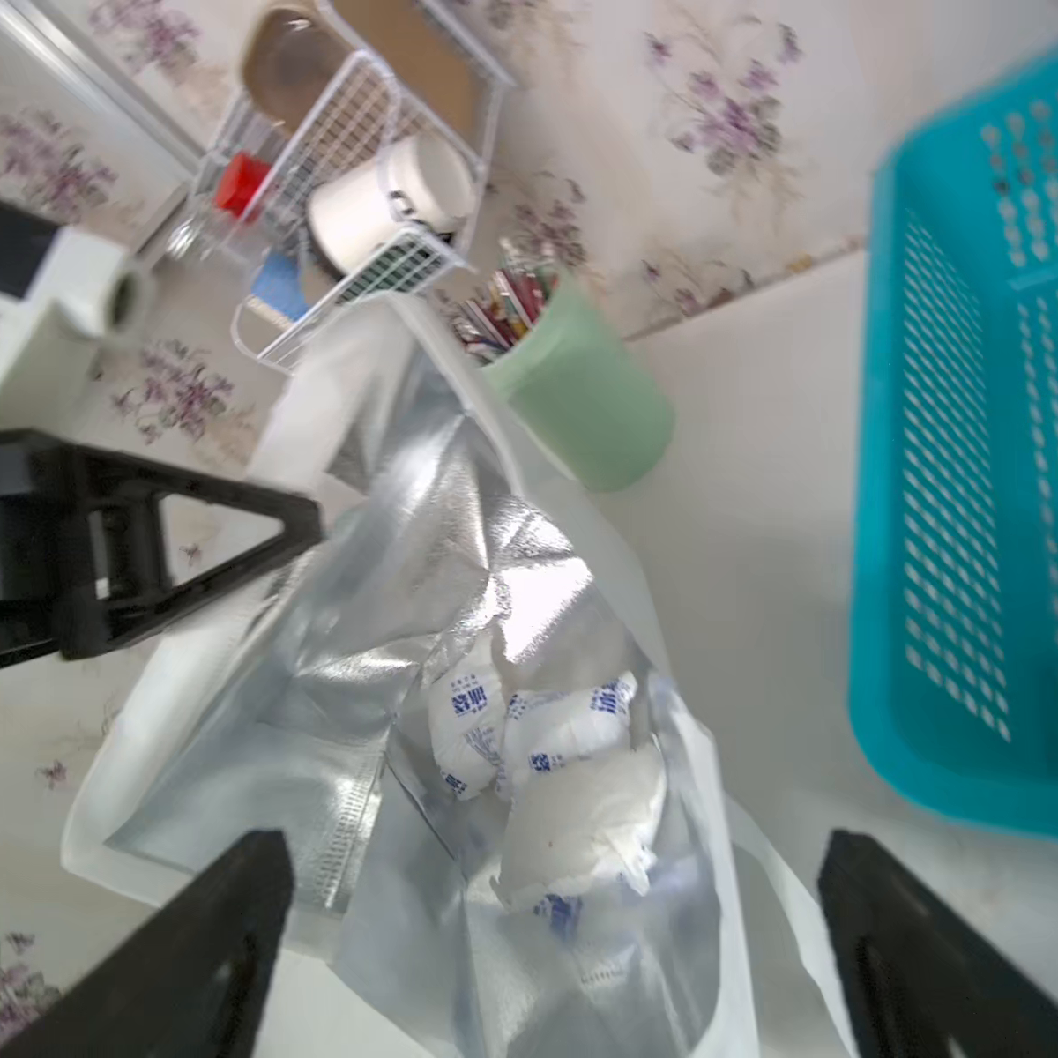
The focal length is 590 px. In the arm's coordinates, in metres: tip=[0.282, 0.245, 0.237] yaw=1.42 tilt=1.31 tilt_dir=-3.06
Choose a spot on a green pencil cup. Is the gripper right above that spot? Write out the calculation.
Green pencil cup: at (575, 413)
Spot straight below the gripper: (956, 1018)
Offset right in the picture ≈ -0.099 m
Offset up in the picture ≈ 0.346 m
Picture right, in the arm's axes = (cos(yaw), sin(yaw)) = (cos(1.42), sin(1.42)) = (0.150, 0.989)
Picture up, in the arm's axes = (-sin(yaw), cos(yaw)) = (-0.989, 0.150)
Move = offset right × picture right + offset up × picture up = -0.099 × (0.150, 0.989) + 0.346 × (-0.989, 0.150) = (-0.357, -0.046) m
Target = tip + move = (0.282, 0.245) + (-0.357, -0.046) = (-0.075, 0.199) m
Length of the move = √((-0.357)² + (-0.046)²) = 0.360 m
Lined up (within 0.02 m)? 0.360 ≥ 0.02, so no
